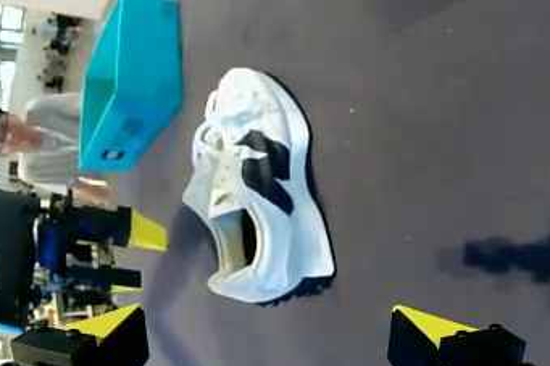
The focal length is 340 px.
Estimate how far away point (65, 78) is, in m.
6.365
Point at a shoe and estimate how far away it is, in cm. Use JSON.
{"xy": [249, 191], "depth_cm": 32.4}
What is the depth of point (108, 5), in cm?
481.9
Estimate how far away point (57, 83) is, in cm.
617.9
